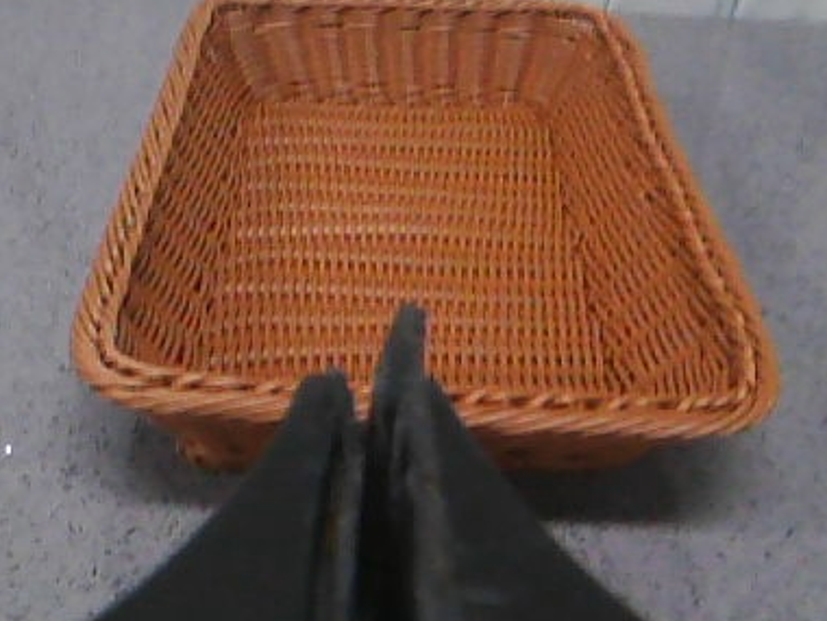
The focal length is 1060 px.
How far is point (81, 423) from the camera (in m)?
0.42
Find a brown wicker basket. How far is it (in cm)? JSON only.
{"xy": [351, 155], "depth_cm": 57.7}
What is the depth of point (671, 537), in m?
0.39
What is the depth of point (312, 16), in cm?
61.2
